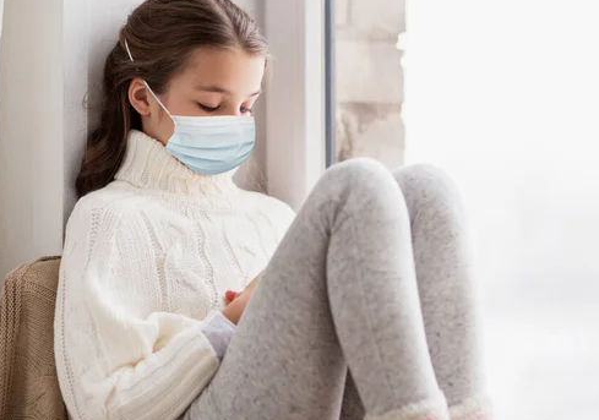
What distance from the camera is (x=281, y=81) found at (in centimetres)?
177

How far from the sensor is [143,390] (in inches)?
44.7

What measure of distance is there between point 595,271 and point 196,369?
719 mm

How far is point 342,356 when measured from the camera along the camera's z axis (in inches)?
43.2

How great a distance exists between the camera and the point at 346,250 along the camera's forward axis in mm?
1011

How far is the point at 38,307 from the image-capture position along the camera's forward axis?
124cm

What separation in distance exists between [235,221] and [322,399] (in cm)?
47

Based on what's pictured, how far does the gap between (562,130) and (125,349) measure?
2.71ft

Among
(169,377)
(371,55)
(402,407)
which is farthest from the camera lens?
(371,55)

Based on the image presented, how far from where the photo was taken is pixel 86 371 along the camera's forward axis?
1.15 meters

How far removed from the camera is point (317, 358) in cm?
106

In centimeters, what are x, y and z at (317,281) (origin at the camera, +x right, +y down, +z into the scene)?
(2, 8, 104)

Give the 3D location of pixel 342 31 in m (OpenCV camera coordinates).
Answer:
(0.09, -0.36, 1.74)

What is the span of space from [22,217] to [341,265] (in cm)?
66

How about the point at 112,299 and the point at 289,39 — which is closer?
the point at 112,299

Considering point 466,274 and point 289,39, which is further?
point 289,39

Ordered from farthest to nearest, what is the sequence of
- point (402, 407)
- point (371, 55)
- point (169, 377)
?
point (371, 55) > point (169, 377) > point (402, 407)

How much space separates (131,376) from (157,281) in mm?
185

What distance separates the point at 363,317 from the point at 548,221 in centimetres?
64

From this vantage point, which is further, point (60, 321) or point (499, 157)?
point (499, 157)

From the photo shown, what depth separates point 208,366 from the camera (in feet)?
3.76

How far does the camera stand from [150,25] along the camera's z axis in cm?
145

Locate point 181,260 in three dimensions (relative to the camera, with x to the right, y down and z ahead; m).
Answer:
(-0.18, 0.08, 1.33)
